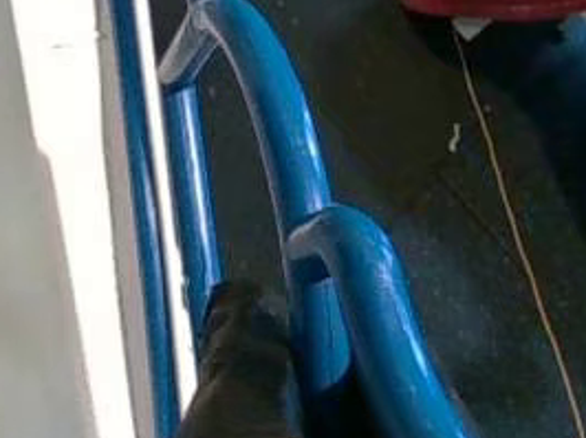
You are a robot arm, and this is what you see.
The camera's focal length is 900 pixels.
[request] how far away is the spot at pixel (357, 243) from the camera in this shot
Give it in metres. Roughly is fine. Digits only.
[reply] 0.08
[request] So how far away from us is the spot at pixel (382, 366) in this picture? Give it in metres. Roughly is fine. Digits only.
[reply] 0.07
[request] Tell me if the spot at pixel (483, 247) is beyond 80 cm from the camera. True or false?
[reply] True.
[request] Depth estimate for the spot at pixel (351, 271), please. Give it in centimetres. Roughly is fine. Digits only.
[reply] 8
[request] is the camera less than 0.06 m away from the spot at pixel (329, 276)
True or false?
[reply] False.
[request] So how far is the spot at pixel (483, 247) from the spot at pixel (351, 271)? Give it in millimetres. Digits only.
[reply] 1238
